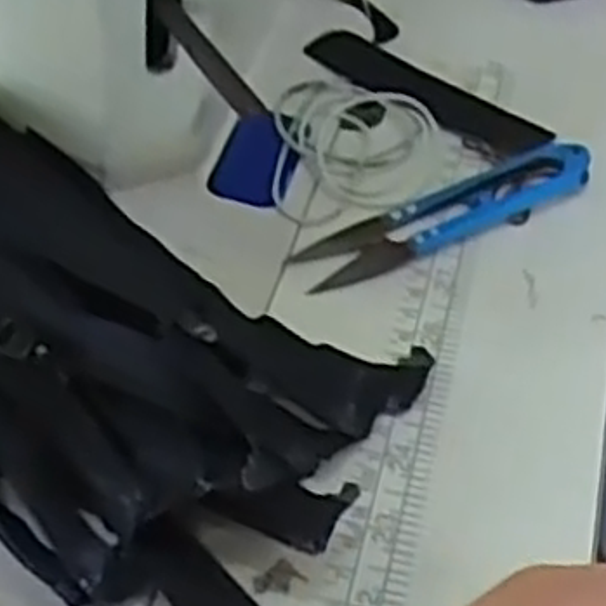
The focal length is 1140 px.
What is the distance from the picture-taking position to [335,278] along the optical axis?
0.385 m

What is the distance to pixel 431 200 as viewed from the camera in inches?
16.01

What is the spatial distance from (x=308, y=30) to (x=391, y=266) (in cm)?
14.5

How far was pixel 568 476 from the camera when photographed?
1.082 ft

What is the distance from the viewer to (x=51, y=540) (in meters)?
0.307

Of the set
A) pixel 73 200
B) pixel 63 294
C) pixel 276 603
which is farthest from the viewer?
pixel 73 200

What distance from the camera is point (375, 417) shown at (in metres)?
0.343

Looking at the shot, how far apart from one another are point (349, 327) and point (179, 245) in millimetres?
68

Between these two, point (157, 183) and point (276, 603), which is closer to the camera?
point (276, 603)

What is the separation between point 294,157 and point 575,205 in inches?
4.15

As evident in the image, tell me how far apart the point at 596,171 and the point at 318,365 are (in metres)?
0.137

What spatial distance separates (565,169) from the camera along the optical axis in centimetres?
41.1

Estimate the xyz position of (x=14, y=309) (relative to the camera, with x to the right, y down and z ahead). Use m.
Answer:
(-0.085, 0.002, 0.343)

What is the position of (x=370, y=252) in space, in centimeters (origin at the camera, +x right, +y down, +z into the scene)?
(2.3, -1.7, 39.2)

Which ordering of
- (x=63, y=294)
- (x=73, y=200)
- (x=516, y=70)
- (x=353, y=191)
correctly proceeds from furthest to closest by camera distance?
(x=516, y=70) → (x=353, y=191) → (x=73, y=200) → (x=63, y=294)

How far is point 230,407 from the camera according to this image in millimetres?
318

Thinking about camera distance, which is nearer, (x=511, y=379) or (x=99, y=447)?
(x=99, y=447)

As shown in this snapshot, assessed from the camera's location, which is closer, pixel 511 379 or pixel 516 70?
pixel 511 379

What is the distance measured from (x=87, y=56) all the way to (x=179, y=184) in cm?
6.2

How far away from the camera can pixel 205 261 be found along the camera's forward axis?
388 millimetres

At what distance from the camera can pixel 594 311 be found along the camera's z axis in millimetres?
373

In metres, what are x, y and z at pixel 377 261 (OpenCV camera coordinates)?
(0.026, -0.014, 0.388)

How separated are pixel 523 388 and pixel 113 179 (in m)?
0.158
